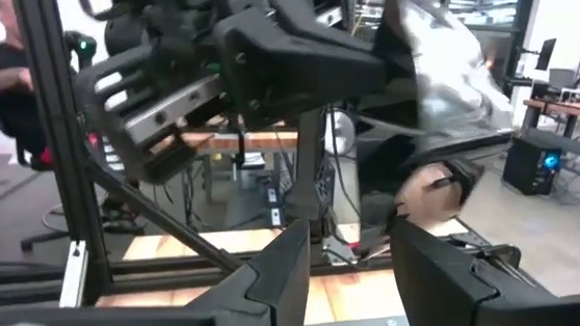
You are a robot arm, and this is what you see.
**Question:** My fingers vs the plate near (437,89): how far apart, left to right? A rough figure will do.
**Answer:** 3 centimeters right

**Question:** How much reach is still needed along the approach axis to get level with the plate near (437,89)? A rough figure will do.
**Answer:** about 5 centimeters

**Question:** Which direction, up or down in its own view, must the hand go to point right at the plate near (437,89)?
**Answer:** up

